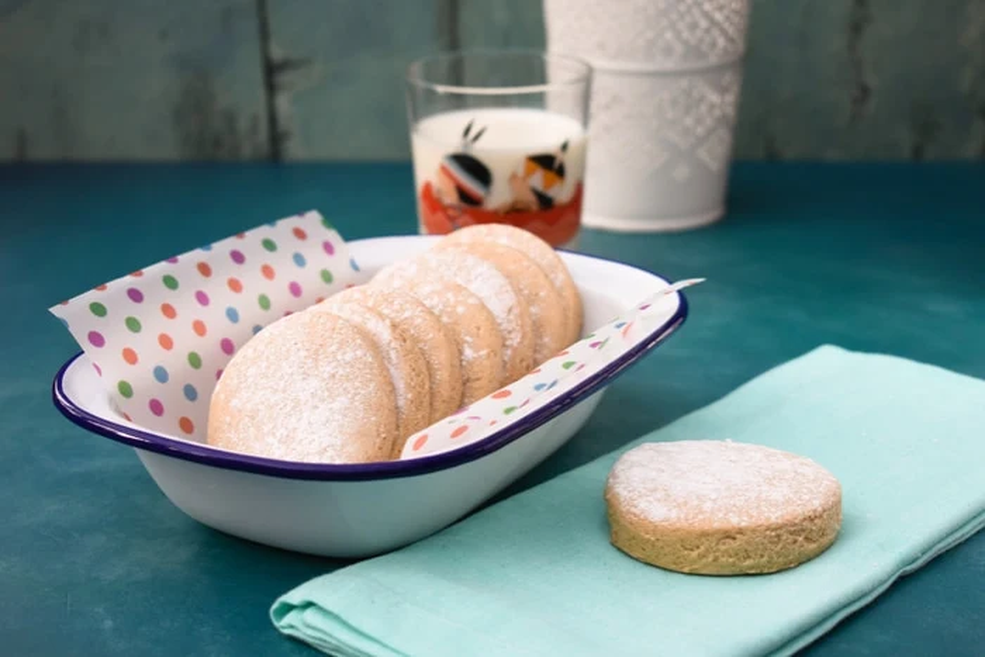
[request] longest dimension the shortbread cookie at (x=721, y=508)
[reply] 72 millimeters
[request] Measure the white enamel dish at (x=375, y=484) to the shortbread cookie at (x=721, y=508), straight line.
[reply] 105 millimeters
